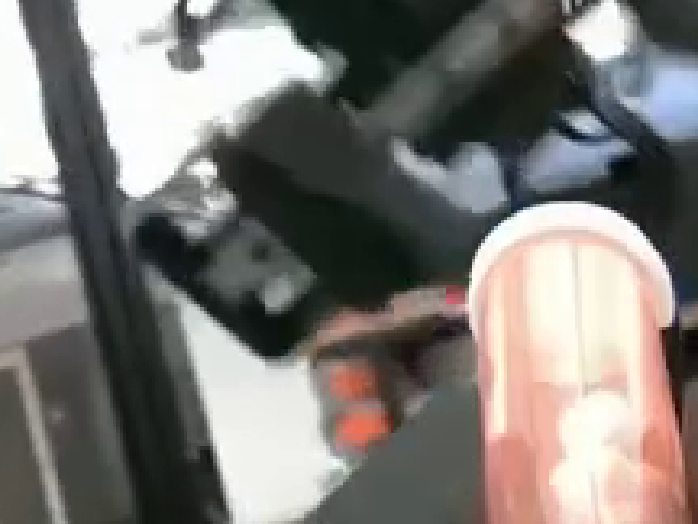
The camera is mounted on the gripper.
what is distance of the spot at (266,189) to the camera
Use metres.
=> 0.233 metres.
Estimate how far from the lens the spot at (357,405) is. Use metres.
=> 3.014 metres.
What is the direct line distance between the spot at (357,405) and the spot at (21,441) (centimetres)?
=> 270.1 centimetres.
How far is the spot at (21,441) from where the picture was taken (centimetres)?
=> 517.4 centimetres.
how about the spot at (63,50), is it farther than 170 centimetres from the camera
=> No.
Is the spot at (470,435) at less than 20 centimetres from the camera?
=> Yes.
